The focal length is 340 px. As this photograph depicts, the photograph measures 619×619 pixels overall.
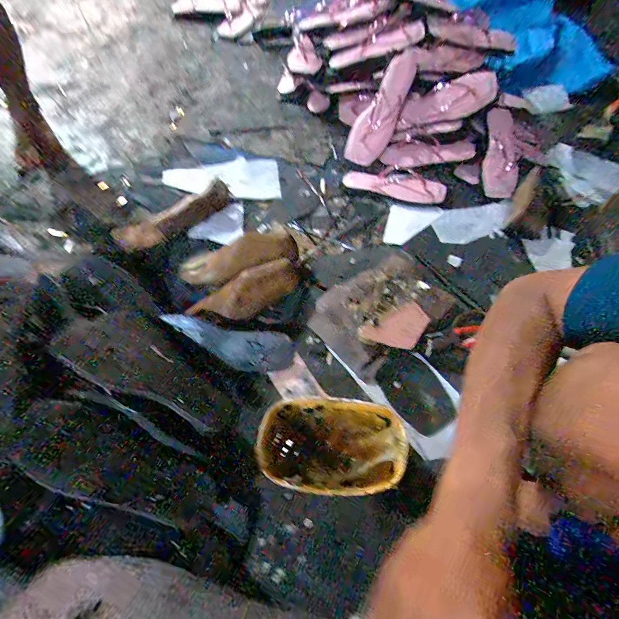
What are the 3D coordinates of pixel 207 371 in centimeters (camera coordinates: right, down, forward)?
(-17.3, 10.5, 58.2)

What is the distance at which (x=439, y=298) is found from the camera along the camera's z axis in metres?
0.686

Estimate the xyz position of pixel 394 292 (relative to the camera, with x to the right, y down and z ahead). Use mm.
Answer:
(171, -34, 688)

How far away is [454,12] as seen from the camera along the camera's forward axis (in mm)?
781

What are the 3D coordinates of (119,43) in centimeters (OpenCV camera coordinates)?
(-62.4, -87.3, 113.0)

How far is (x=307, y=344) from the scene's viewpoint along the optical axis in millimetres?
629

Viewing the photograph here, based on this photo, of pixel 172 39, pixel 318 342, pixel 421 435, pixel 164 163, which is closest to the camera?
pixel 421 435

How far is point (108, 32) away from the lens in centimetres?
115.8

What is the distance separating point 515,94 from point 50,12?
1574mm

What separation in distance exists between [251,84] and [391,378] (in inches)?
39.06

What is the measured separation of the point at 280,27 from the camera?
45.53 inches

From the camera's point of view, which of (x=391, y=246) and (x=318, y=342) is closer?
(x=318, y=342)

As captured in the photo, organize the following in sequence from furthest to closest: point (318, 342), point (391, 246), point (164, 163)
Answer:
point (164, 163), point (391, 246), point (318, 342)

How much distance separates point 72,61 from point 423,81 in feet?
3.480

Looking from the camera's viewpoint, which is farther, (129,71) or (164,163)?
(129,71)

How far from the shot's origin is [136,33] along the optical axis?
3.858ft

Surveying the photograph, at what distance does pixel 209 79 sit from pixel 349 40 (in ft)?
1.464

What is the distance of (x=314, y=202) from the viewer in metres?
0.839

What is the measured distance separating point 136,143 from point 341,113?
0.563m

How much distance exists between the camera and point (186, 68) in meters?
1.112

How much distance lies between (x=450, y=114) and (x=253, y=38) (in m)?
0.744

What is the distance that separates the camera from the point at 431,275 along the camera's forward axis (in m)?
0.719

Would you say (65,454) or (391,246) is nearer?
(65,454)
